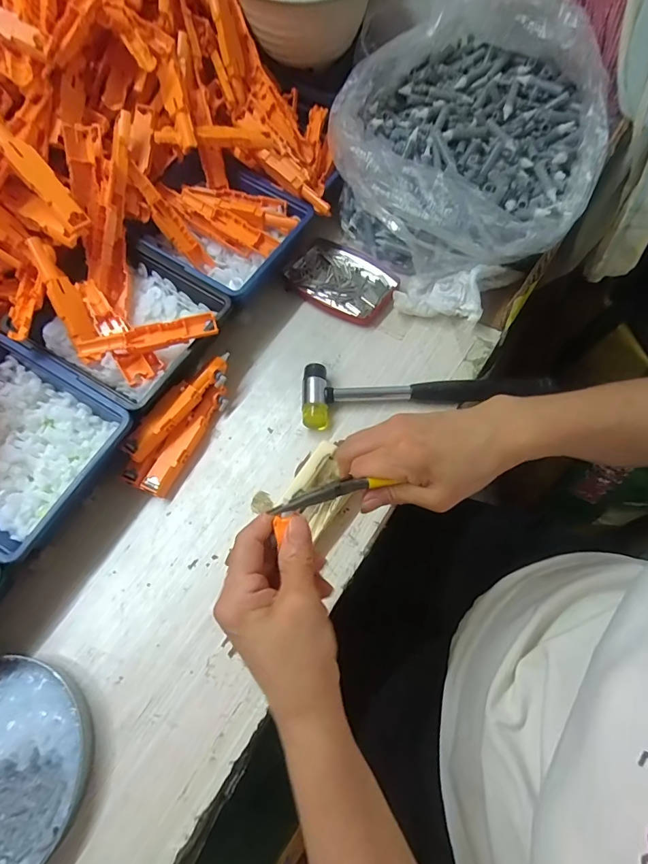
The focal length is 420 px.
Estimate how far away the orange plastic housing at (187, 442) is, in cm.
39.8
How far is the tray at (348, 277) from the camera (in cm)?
47.2
